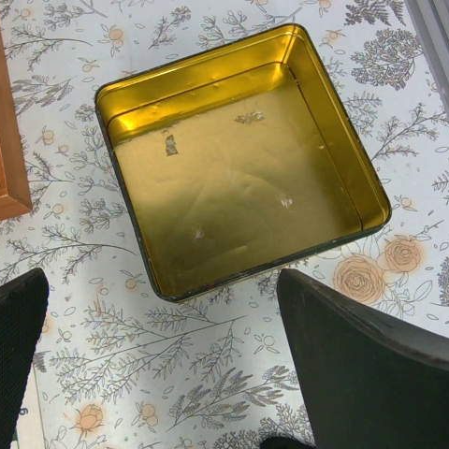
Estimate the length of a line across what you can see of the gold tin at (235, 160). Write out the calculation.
Actual span ≈ 18.0 cm
Edges: (125, 199), (349, 121)
Span in the image = √((349 − 125)² + (199 − 121)²) = 237 px
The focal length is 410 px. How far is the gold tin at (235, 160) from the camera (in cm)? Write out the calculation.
Distance from the camera = focal length × actual span / span in the image = 410 × 18.0 / 237 = 31.1 cm
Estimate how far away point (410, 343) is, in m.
0.078
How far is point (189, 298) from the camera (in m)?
0.294
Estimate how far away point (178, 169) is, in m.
0.339
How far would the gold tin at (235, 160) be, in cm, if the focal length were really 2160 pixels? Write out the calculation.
Distance from the camera = focal length × actual span / span in the image = 2160 × 18.0 / 237 = 164.1 cm
